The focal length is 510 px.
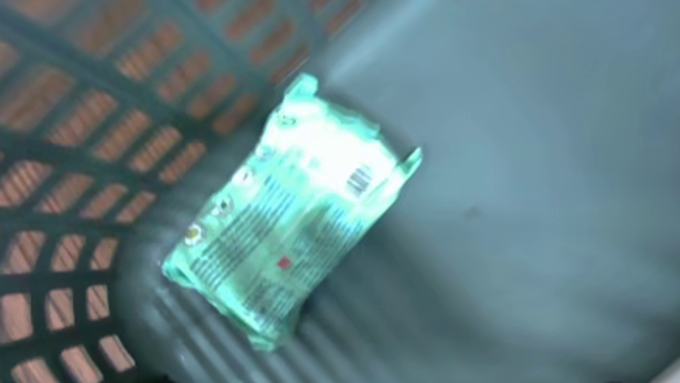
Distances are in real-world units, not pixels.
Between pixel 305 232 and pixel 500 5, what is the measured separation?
0.525ft

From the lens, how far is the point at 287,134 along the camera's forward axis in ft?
0.849

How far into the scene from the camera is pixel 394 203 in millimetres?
266

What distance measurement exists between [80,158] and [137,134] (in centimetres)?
2.4

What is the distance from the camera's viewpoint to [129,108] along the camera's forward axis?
21.0cm

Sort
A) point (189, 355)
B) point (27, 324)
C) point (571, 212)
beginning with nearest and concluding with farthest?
1. point (27, 324)
2. point (571, 212)
3. point (189, 355)

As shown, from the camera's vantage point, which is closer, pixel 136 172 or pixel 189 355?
pixel 136 172

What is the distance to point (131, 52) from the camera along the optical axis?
18.9 centimetres

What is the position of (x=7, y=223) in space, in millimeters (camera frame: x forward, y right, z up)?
(209, -130, -13)

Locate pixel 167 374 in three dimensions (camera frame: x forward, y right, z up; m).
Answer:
(0.275, -0.093, -0.099)

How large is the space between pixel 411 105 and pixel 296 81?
0.200ft

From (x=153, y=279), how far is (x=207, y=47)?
138 millimetres

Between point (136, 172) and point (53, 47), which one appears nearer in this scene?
point (53, 47)

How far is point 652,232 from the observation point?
24.0 cm

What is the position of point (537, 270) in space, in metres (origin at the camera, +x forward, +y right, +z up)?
(0.248, 0.101, -0.040)

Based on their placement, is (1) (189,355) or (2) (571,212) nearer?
(2) (571,212)

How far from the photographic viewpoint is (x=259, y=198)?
0.834 ft

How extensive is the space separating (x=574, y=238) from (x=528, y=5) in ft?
0.416

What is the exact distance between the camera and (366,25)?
26.9 centimetres

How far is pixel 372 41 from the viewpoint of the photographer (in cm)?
27.3

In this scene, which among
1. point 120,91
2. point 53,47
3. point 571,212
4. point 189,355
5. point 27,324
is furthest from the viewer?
point 189,355

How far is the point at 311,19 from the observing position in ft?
0.795

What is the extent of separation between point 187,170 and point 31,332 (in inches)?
3.95
